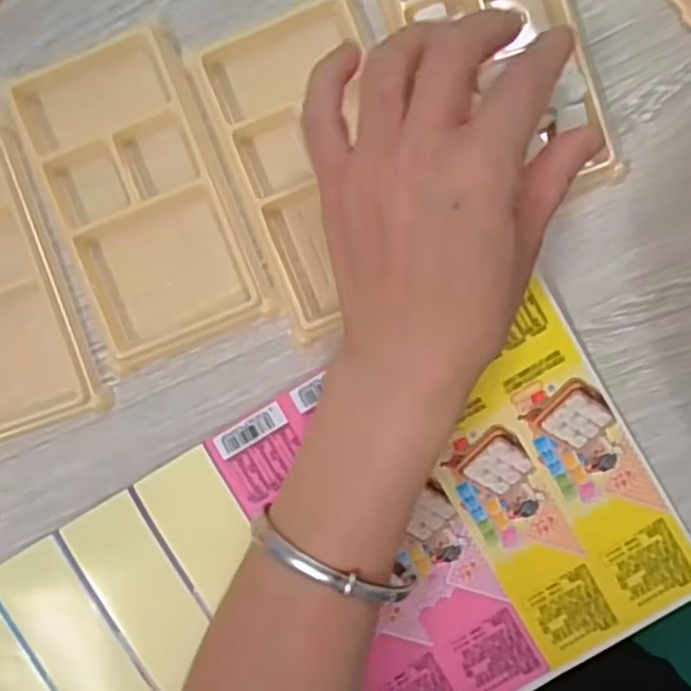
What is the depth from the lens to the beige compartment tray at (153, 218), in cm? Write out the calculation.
Edges: (83, 52), (204, 340)
Real span across the line of sight ≈ 13.9 cm
Apparent span = √((204 - 83)² + (340 - 52)²) = 312 px
Focal length ≈ 750 px
Depth = focal length × real span / apparent span = 750 × 13.9 / 312 = 33.4 cm
